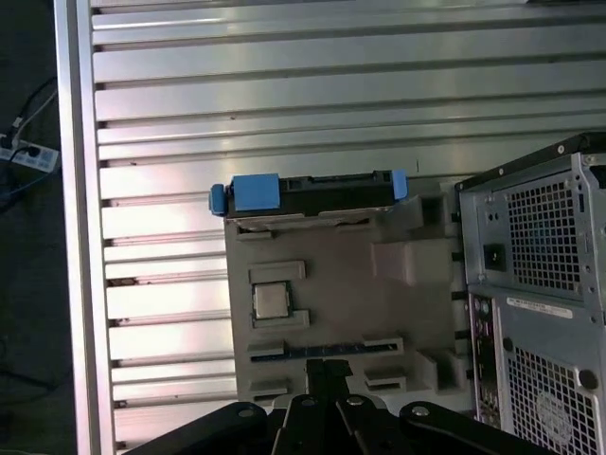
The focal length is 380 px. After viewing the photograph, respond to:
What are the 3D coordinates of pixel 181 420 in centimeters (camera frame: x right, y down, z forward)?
(-11.8, 18.5, 36.7)

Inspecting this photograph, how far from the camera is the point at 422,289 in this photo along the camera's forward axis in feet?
1.220

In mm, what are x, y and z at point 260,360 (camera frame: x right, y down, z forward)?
(-37, 117, 343)

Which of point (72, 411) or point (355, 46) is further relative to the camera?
point (72, 411)

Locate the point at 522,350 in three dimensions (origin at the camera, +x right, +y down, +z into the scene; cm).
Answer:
(17.1, 9.1, 28.7)

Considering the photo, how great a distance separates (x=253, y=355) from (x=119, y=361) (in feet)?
0.465

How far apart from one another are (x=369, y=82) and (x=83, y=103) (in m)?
0.293

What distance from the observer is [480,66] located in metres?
0.389

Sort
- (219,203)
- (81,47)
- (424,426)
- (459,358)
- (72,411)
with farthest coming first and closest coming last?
1. (72,411)
2. (81,47)
3. (459,358)
4. (219,203)
5. (424,426)

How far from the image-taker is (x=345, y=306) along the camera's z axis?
36.8 cm

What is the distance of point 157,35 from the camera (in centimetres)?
38.4

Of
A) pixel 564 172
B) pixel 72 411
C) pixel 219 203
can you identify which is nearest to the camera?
pixel 219 203

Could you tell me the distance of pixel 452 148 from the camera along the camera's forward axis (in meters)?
0.384

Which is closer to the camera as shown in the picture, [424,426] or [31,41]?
[424,426]

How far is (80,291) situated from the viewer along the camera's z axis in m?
0.370

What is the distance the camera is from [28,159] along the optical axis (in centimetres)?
118.4

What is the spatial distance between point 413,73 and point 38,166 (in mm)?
1247

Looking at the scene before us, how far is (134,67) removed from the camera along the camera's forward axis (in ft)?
1.254

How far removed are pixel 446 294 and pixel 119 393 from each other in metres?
0.340

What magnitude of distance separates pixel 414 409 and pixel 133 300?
32.8 centimetres

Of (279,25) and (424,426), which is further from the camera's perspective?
(279,25)

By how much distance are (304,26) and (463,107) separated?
185 millimetres

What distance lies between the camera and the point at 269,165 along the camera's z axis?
38.1 cm
